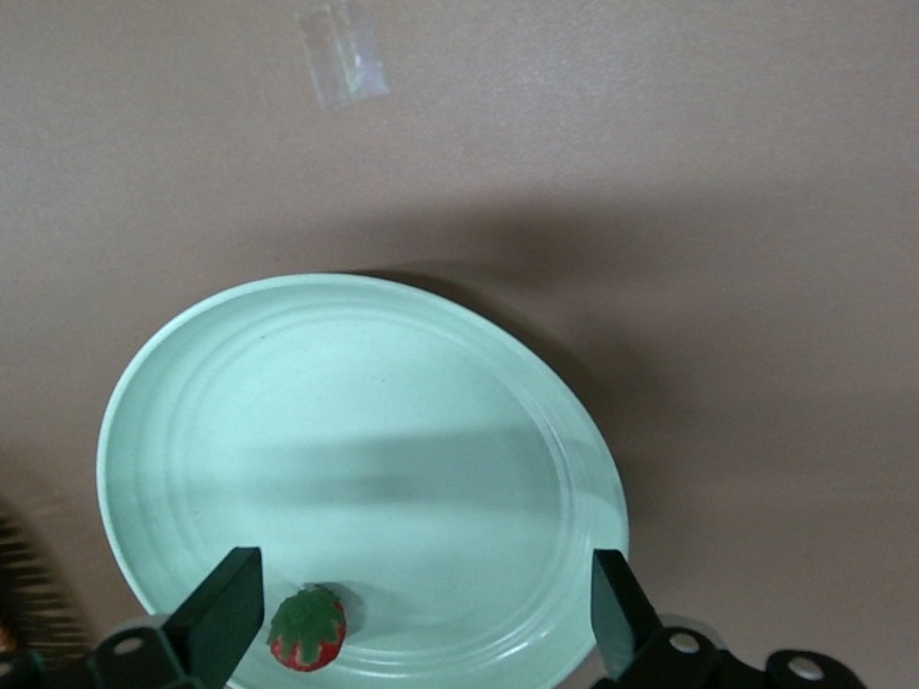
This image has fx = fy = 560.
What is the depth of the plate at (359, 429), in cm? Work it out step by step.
Physical size ≈ 18.9 cm
Edges: (96, 481), (621, 481)
Size in the image = 621 − 96 = 525 px
Distance = focal length × physical size ÷ size in the image = 560 × 18.9 ÷ 525 = 20.2 cm
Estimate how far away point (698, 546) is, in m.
0.217
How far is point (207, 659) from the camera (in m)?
0.118
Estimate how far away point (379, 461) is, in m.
0.216
